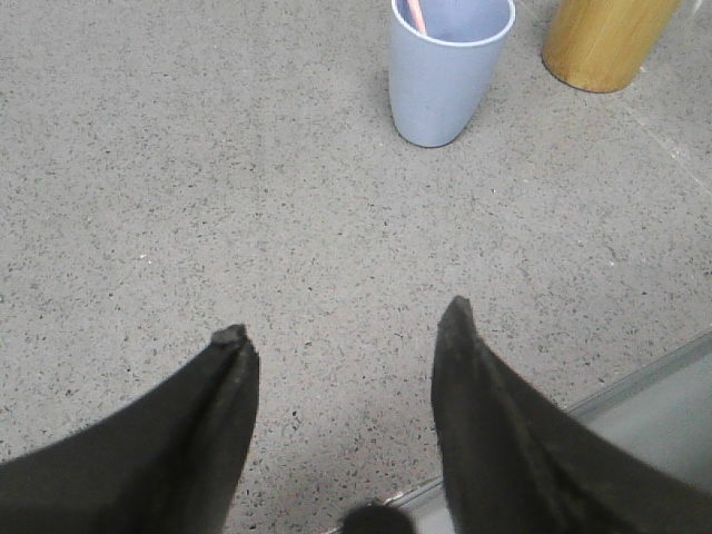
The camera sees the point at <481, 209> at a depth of 393mm.
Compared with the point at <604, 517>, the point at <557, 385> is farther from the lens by 266mm.
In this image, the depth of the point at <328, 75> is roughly 462mm.
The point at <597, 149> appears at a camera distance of 428mm.
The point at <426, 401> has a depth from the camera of 318mm.
